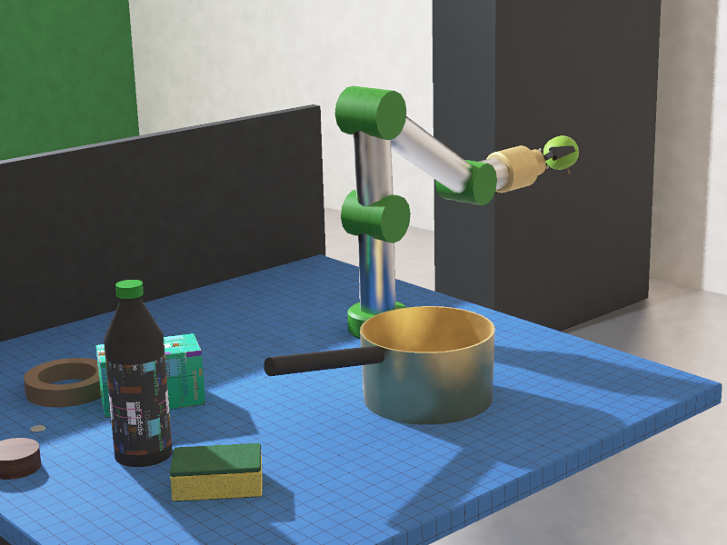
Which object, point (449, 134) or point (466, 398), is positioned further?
point (449, 134)

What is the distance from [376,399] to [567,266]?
2.115 meters

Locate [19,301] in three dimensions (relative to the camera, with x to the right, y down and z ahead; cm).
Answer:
(-50.6, 4.2, 191.3)

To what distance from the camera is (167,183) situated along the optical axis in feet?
6.694

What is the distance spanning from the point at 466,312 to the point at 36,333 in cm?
66.6

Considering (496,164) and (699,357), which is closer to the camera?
(496,164)

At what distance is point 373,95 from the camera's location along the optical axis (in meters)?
1.773

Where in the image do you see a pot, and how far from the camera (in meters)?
(414, 374), 1.572 meters

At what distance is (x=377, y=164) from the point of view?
1.805m

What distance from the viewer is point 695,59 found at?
151.10 inches

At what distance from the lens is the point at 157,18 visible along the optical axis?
18.008 feet

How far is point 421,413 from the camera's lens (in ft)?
5.209

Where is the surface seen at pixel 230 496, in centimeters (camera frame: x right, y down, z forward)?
(-14.5, 24.4, 141.9)

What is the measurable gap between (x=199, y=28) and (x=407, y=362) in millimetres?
3978

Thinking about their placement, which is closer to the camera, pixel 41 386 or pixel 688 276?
pixel 41 386

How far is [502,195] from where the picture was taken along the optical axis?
340.5 cm

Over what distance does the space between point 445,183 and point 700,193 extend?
210.5cm

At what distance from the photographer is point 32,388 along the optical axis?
66.10 inches
